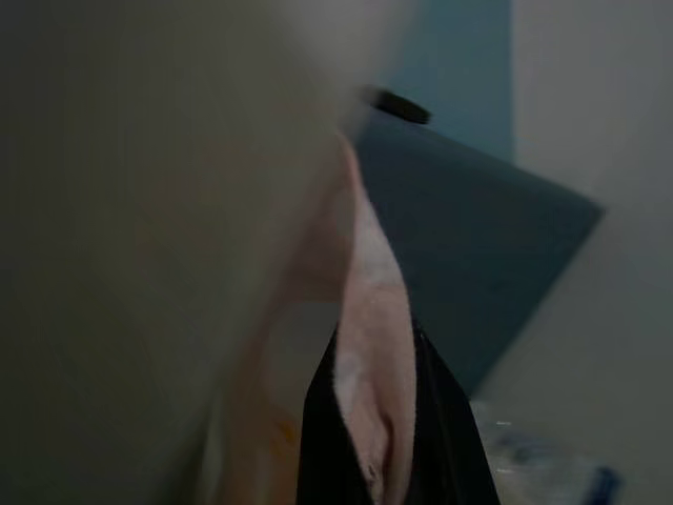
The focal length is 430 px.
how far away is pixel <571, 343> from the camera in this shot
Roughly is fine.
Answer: 0.91 m.
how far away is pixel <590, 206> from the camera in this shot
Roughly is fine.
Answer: 0.79 m.
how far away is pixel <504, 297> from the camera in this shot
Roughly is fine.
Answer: 0.79 m.
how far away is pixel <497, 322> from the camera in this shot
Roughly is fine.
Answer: 0.81 m.
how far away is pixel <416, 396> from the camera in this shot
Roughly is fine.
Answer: 0.07 m.
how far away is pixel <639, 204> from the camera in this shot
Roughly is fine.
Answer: 0.85 m.
